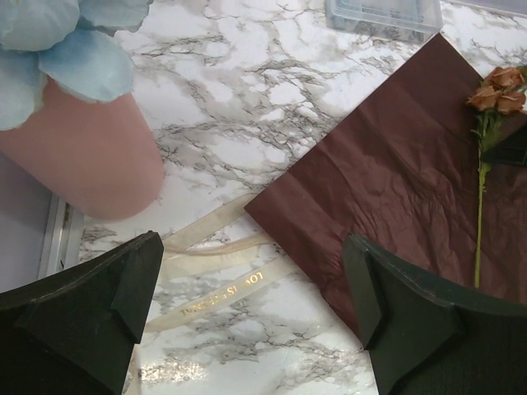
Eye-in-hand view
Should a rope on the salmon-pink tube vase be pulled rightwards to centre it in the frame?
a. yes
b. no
a
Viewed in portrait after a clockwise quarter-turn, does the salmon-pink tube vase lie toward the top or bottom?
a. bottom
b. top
b
